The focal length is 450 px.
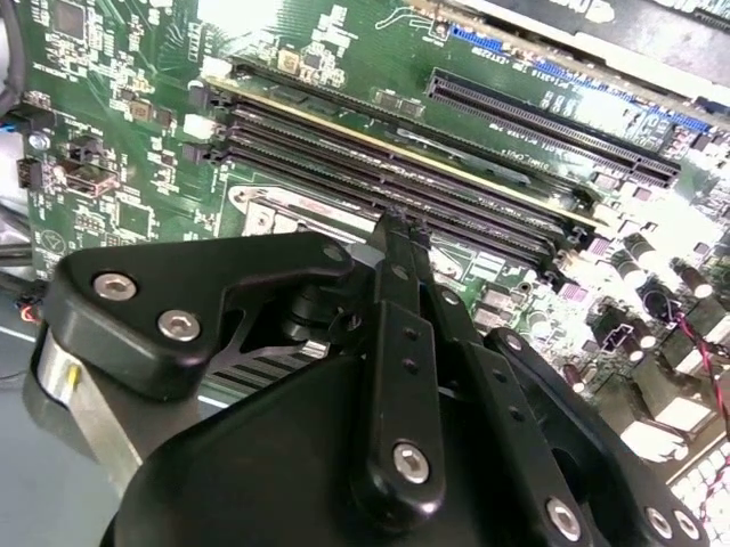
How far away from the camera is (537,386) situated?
10.5 cm

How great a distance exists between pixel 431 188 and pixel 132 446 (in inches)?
5.40

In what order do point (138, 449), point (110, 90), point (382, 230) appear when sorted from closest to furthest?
point (138, 449)
point (382, 230)
point (110, 90)

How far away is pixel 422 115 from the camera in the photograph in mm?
163

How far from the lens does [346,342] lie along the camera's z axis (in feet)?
0.340

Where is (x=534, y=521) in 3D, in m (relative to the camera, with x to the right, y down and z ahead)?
(0.024, 0.034, 0.062)

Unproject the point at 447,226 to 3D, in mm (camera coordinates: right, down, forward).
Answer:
(33, -18, 178)

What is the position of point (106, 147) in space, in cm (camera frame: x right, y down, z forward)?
(-10.6, -5.1, 18.6)

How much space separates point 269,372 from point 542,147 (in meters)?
0.163

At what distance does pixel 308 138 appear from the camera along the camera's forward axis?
171 mm

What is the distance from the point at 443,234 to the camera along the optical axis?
180mm

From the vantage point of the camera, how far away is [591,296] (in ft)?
0.623

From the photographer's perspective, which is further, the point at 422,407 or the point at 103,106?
the point at 103,106

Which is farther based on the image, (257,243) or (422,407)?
(257,243)

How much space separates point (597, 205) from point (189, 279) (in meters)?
0.133

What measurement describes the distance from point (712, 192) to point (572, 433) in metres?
0.123

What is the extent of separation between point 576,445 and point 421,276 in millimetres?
56

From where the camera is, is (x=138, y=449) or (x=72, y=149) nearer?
(x=138, y=449)

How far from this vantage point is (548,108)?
0.155 m

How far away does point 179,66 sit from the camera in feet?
0.544

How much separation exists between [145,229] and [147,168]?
0.099 feet

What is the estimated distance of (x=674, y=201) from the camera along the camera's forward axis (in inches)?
6.52

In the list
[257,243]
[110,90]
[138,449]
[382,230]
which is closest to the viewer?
[138,449]
